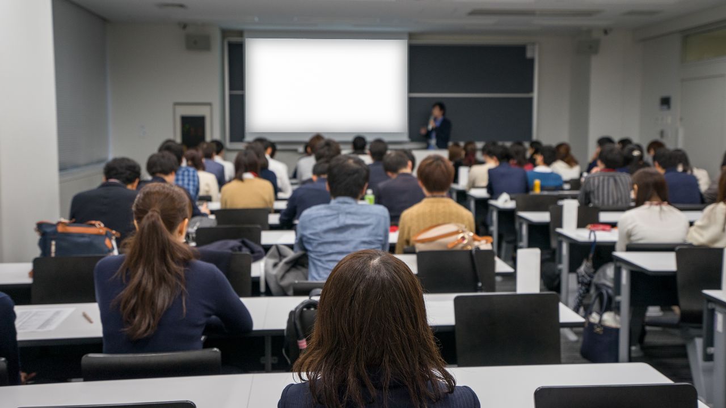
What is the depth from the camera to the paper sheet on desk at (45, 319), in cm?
266.0
